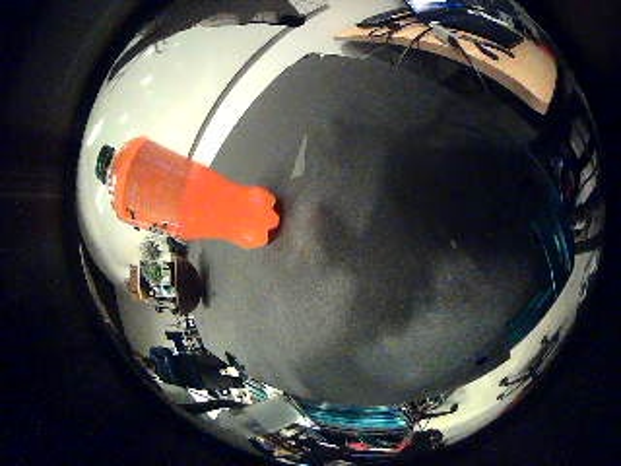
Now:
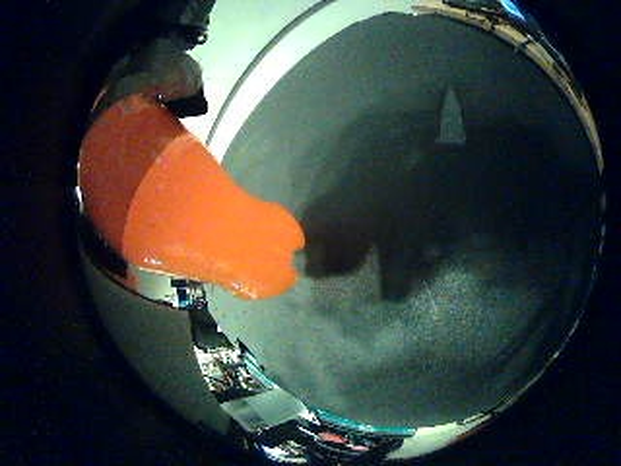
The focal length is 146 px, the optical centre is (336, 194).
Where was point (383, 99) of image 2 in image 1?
[275, 153]
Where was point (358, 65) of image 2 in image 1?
[272, 121]
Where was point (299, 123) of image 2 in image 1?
[239, 173]
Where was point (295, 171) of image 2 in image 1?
hidden
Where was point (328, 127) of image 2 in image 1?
[252, 176]
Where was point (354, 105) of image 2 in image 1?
[263, 159]
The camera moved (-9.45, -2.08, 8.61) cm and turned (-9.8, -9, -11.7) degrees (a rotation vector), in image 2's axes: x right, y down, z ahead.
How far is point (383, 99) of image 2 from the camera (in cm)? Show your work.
In image 1: (275, 153)
Lens distortion: too large to triangulate
Depth ≈ 13.5 cm
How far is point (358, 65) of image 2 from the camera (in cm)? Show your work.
In image 1: (272, 121)
Lens distortion: too large to triangulate
Depth ≈ 19.0 cm
